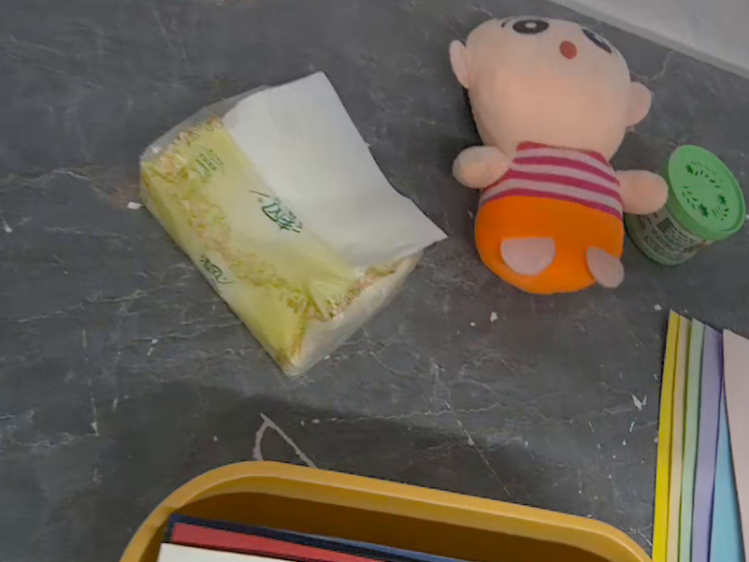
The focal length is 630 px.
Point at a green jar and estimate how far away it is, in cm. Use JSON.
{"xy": [699, 215], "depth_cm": 42.9}
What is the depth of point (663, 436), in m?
0.409
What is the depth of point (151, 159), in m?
0.311
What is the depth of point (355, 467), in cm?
32.7
